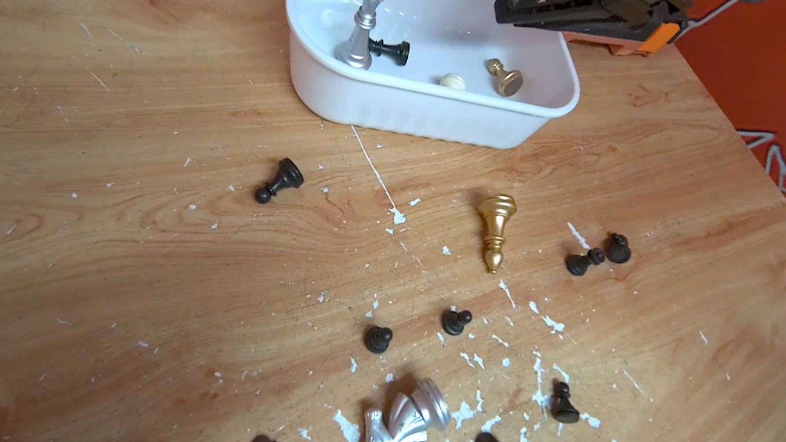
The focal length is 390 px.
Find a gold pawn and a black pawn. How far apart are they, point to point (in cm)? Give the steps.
Gold pawn: pixel (499, 207), depth ≈ 29.9 cm
Black pawn: pixel (286, 178), depth ≈ 26.0 cm
Difference in the image plane ≈ 15.5 cm
Depth difference = 29.9 − 26.0 = 3.9 cm
Total distance = √(difference in the image plane² + depth difference²) = √(15.5² + 3.9²) = 16.0 cm
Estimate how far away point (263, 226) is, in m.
0.258
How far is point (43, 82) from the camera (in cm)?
25.0
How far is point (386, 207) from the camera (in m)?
0.295
